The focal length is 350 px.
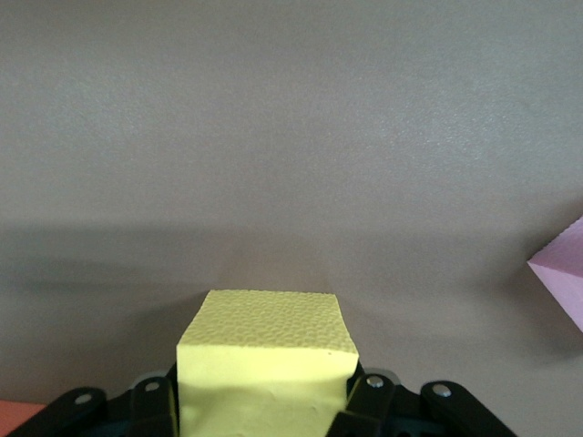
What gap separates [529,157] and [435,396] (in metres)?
0.128

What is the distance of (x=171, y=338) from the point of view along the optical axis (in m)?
0.170

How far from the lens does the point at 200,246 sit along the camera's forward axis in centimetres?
16.6

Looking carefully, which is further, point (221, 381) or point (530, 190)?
point (530, 190)

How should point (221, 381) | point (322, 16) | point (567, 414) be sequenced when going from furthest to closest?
1. point (567, 414)
2. point (322, 16)
3. point (221, 381)

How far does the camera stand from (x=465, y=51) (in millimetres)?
164

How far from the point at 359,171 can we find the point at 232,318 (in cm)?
8.7

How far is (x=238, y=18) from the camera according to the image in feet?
0.517

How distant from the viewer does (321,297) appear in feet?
0.537

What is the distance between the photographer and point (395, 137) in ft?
0.542

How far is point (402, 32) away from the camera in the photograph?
161 millimetres

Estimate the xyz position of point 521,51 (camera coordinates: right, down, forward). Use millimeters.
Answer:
(107, -80, 165)

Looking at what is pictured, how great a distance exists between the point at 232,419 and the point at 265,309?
4.2 centimetres

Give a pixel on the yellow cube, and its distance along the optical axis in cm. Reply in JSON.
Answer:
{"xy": [266, 360], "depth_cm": 10.9}

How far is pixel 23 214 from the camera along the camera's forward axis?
0.532 ft

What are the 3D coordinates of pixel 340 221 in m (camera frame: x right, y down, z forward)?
(0.022, 0.001, 0.167)

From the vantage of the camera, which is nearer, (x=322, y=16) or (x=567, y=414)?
(x=322, y=16)

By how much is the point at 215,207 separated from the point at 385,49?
10.7 centimetres
